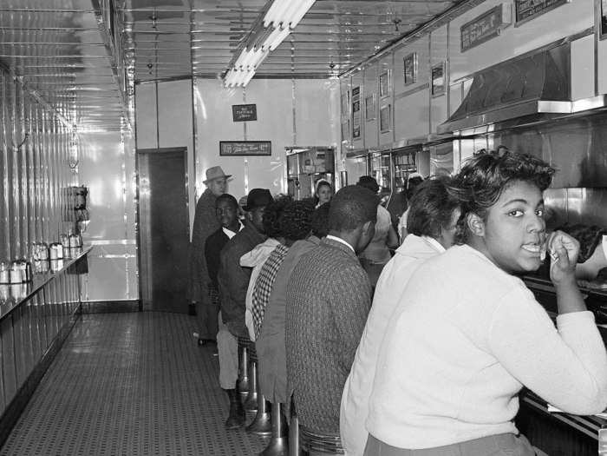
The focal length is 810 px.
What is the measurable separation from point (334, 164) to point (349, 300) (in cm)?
935

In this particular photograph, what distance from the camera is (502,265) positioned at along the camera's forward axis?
5.86 ft

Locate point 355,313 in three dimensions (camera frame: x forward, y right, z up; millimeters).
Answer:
(2990, 194, -318)

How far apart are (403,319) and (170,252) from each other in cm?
1088

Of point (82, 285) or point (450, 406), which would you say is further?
point (82, 285)

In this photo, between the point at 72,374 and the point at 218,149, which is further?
the point at 218,149

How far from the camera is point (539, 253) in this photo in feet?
5.80

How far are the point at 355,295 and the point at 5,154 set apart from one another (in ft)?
16.5

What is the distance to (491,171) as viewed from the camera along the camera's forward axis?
181 centimetres

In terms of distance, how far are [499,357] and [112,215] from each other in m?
11.3

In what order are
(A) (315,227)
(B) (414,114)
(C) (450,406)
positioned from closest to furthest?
(C) (450,406)
(A) (315,227)
(B) (414,114)

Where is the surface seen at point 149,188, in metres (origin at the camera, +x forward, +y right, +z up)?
(12.45, -2.37, 0.61)

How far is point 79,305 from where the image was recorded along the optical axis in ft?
39.2

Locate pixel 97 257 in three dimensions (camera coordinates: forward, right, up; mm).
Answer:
(12445, -3172, -454)

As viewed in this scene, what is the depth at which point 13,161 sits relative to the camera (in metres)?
7.44

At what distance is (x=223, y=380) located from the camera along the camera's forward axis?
5.88m

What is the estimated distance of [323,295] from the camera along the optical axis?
9.79 feet

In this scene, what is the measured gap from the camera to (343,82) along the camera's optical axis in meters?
12.1

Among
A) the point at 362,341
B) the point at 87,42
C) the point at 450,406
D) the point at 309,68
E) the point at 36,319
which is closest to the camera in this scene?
the point at 450,406

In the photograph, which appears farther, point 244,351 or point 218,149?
point 218,149

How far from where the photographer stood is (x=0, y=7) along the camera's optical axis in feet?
14.7

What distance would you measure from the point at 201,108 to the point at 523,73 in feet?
21.9

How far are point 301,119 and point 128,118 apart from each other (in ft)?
8.62
